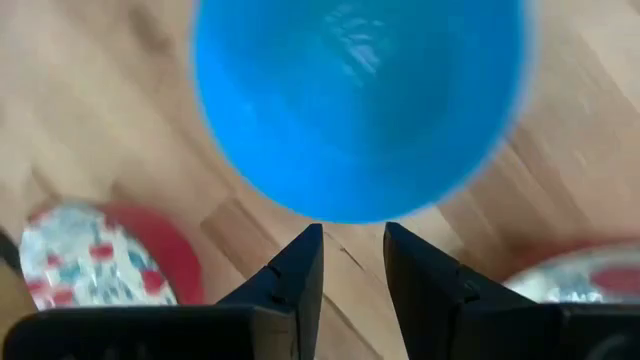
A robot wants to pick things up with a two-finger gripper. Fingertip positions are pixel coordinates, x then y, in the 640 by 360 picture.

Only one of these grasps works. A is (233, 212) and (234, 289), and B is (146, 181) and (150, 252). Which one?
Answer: B

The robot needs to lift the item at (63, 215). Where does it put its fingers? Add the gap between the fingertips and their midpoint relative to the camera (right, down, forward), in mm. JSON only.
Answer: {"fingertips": [[151, 193], [158, 302]], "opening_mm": 90, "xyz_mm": [-119, 49, 225]}

